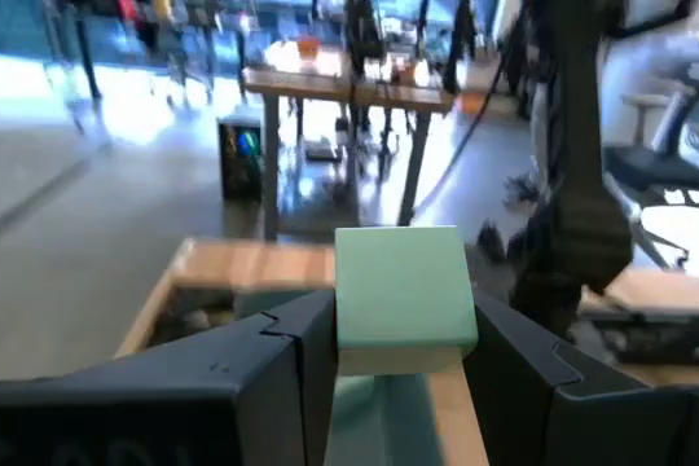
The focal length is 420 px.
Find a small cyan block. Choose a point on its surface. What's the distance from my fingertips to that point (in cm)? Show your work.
Where the fingertips would meet: at (396, 310), depth ≈ 11.0 cm
Small cyan block: at (407, 321), depth ≈ 9.1 cm
Ahead = object depth - fingertip depth = 9.1 - 11.0 = -1.9 cm
Right of the fingertips ≈ 0.1 cm
Down from the fingertips ≈ -0.1 cm
Distance = sqrt(ahead^2 + right^2 + down^2) = sqrt((-1.9)^2 + 0.1^2 + (-0.1)^2) = 1.9 cm
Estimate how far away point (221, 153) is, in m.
2.27
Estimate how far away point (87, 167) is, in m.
2.61
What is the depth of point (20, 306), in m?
1.54
